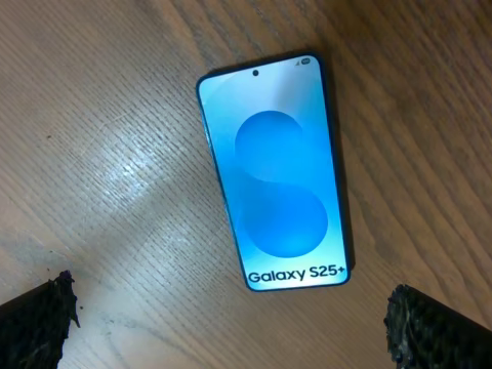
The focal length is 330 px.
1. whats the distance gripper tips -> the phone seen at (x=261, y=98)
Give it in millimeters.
135
